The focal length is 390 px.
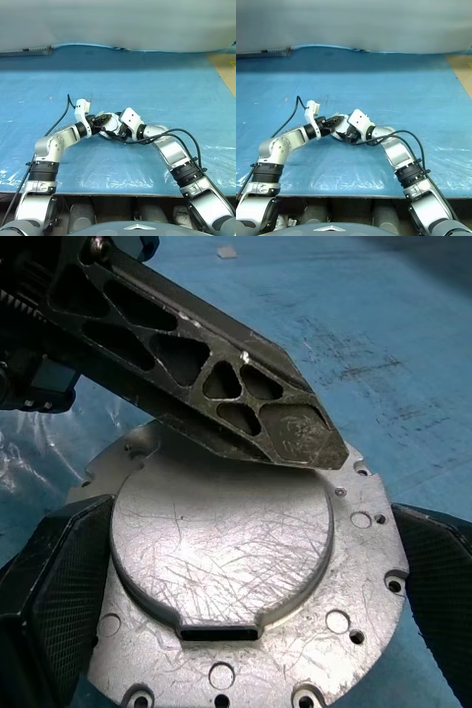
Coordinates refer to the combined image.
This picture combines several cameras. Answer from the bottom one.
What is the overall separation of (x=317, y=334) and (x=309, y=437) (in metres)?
0.20

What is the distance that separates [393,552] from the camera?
0.09 meters

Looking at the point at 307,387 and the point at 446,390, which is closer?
the point at 307,387

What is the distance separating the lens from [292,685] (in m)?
0.07

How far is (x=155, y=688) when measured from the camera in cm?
7.1

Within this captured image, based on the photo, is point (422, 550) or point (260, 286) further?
point (260, 286)

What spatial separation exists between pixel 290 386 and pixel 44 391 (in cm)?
5.7

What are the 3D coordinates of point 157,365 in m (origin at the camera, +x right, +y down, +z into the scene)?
(-0.016, -0.022, 0.078)

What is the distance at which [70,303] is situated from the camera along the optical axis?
3.05 inches

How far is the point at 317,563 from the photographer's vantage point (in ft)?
0.27

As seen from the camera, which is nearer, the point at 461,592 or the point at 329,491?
the point at 461,592

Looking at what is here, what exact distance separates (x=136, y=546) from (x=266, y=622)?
0.03 metres

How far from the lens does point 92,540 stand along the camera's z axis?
0.08 metres

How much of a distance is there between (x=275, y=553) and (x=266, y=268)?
1.024 feet

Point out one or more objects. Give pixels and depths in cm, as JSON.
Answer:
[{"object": "motor housing", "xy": [229, 570], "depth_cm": 8.1}]

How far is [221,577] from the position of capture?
0.264ft

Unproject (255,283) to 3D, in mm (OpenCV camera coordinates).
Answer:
(16, -149, 306)

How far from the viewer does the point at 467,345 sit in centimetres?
29.6
